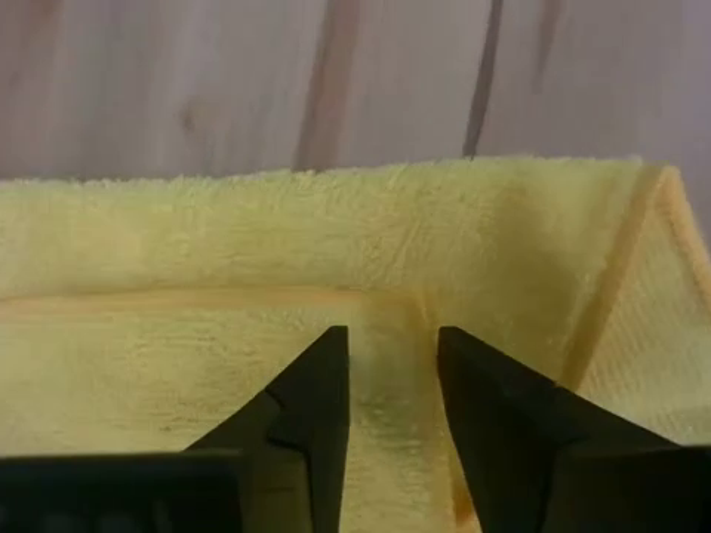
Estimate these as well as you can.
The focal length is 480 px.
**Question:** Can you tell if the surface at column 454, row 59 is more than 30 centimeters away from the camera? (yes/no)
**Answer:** No

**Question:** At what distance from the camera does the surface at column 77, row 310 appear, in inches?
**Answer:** The depth is 5.3 inches.

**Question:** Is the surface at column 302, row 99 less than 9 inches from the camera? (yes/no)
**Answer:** Yes

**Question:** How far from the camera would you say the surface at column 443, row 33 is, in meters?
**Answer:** 0.122 meters or so.

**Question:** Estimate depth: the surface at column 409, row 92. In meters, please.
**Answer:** Roughly 0.124 meters from the viewpoint.

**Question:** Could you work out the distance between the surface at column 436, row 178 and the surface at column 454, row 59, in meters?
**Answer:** 0.033 meters or so.

